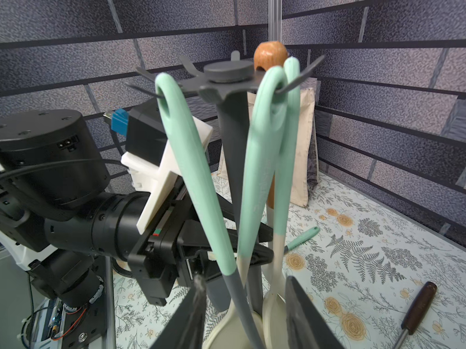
**What left-right shift would put the TCP in line with the brown wooden-handled spatula located at (413, 318)?
[A] left 296 mm [B] right 296 mm**
B

**Identify whether the end effector should move up or down in the wrist image to point at the brown wooden-handled spatula located at (413, 318).
[A] up [B] down**
B

**Along the approach direction, how far must the gripper still advance to reach the brown wooden-handled spatula located at (413, 318)?
[A] 365 mm [B] 227 mm [C] 141 mm [D] 588 mm**
C

